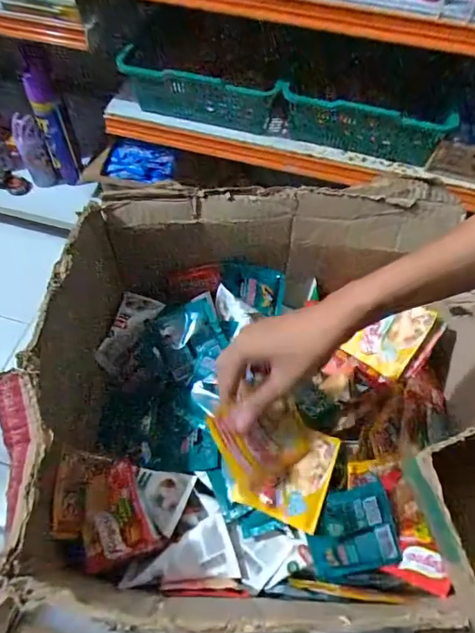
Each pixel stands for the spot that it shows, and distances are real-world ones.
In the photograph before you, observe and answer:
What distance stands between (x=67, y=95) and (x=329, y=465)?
88.1 cm

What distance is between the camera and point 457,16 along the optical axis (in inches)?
24.06

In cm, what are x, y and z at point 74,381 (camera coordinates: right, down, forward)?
(-18.6, 7.4, 51.1)

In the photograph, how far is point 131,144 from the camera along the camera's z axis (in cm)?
103.2

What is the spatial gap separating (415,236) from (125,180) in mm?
744

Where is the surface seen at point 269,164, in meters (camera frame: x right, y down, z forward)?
(0.063, -0.295, 0.855)

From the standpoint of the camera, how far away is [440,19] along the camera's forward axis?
0.61m

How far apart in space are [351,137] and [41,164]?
2.369ft

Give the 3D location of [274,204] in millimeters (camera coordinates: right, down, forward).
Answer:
(39, -119, 466)

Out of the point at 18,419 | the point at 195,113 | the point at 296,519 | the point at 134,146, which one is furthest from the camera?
the point at 134,146

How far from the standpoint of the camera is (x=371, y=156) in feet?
2.70

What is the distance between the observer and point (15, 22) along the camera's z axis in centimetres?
76.4

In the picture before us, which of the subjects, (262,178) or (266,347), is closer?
(266,347)

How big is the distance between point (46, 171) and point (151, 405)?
81.9 cm

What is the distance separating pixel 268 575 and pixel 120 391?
24.3cm

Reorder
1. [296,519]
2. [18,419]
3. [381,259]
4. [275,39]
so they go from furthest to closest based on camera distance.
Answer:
[275,39]
[381,259]
[296,519]
[18,419]

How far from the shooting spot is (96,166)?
3.471 ft

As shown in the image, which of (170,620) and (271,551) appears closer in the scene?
(170,620)

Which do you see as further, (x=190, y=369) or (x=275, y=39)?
(x=275, y=39)

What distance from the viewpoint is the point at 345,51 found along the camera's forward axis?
649 mm

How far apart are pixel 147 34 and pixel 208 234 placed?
0.48m

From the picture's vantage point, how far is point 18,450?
343 mm

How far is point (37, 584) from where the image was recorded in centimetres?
29.3
